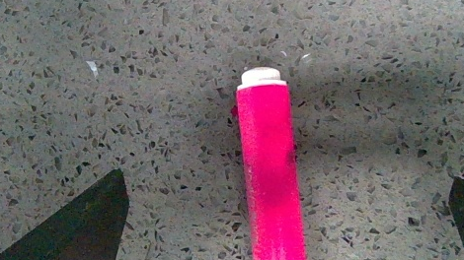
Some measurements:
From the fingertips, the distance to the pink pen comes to 1 cm.
